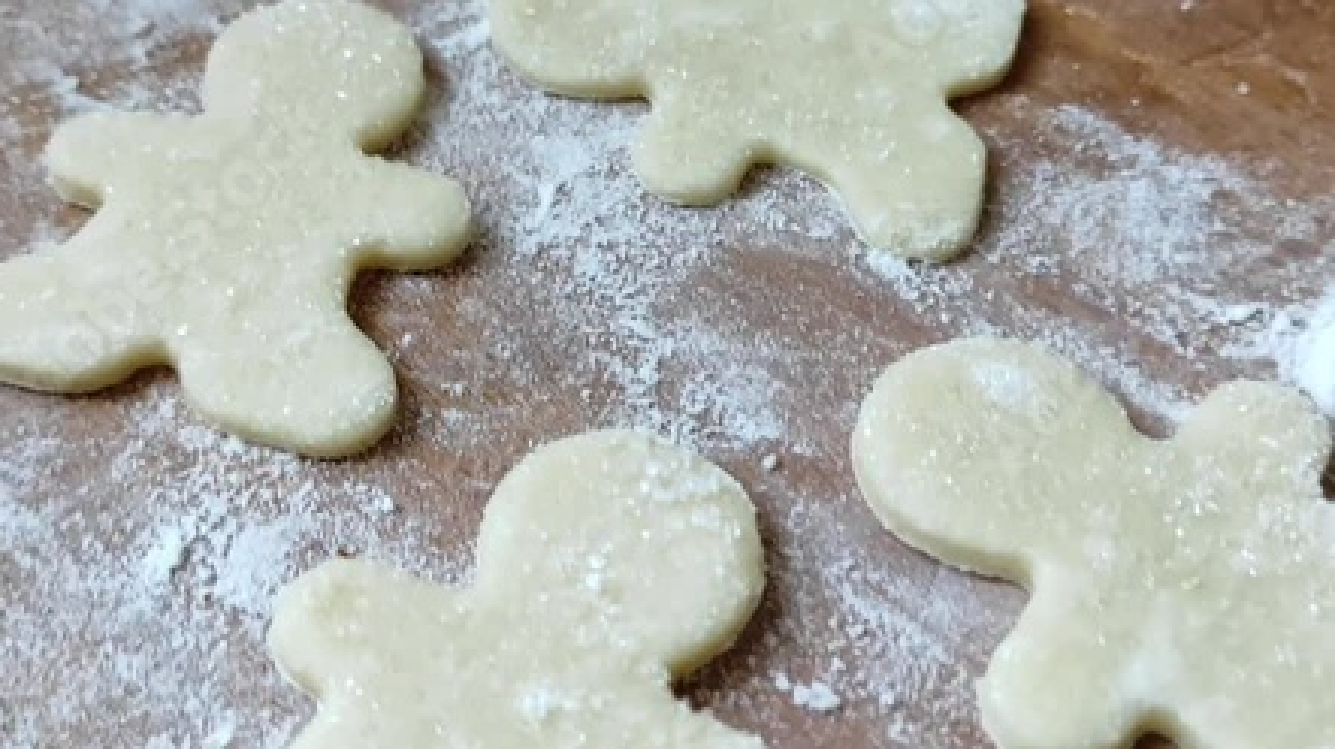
Q: How far does the camera sit from the raw cookie dough shape at (231, 237), in centimetres?
A: 48.8 cm
Q: How far into the scene is point (1239, 424), counting from the camera, in centimetres?
A: 45.9 cm
Q: What's the distance to the cookie dough leg at (46, 327) from the camera position, in centimetres?
A: 47.6 cm
Q: Estimate the camera's range to point (140, 312). [centimetres]
A: 47.7 cm
Q: What is the depth value of point (1155, 451), in centimetres?
A: 45.6 cm
Q: Distance of point (1176, 134) from the lens, in centimetres?
A: 51.0 cm
Q: Could you work out the distance between the cookie dough leg at (46, 327) and the raw cookie dough shape at (231, 237), in centimetres?
A: 3.4 cm
